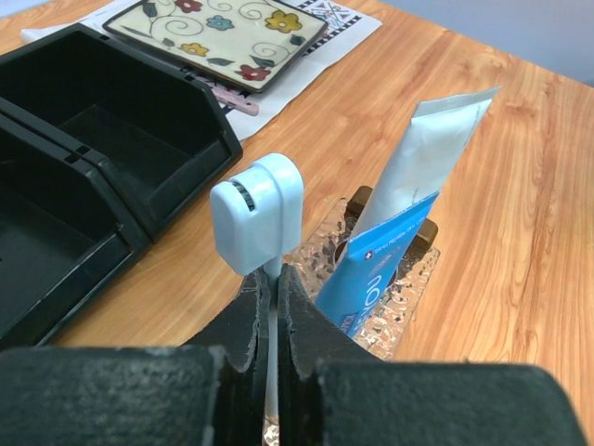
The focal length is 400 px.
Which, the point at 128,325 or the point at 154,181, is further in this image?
the point at 154,181

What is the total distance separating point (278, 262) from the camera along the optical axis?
11.7 cm

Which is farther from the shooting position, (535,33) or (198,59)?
(535,33)

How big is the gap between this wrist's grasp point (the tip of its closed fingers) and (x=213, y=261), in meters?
0.174

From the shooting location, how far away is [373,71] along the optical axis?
541 millimetres

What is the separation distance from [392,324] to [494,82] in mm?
497

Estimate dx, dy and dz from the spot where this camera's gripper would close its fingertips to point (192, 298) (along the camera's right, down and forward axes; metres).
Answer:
(-0.068, 0.036, 0.140)

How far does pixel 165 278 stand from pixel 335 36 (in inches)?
17.48

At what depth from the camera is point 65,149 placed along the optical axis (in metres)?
0.251

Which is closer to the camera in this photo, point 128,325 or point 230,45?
point 128,325

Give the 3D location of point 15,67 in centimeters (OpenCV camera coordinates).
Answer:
(-22.0, -12.1, 30.0)

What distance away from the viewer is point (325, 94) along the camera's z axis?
19.11 inches

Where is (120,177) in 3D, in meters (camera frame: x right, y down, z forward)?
(-0.117, -0.030, 0.258)

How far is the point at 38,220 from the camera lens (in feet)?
0.985

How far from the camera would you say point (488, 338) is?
1.043 ft

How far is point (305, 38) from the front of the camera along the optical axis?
1.710 feet

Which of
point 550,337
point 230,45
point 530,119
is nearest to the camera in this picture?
point 550,337

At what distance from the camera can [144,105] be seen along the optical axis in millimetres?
361

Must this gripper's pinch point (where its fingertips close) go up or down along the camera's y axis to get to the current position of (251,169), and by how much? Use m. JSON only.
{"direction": "up", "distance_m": 0.032}

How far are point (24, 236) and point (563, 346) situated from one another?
428 millimetres

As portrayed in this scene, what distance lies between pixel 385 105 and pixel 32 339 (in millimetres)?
431

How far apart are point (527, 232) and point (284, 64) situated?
0.316 metres

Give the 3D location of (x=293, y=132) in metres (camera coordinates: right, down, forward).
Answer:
(-0.004, -0.097, 0.430)

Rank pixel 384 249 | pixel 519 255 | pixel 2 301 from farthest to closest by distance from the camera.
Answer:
pixel 519 255 > pixel 2 301 > pixel 384 249

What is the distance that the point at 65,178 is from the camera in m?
0.256

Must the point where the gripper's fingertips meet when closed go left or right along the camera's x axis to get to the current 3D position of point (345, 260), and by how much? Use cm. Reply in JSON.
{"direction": "right", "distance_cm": 2.6}

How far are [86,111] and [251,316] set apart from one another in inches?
14.76
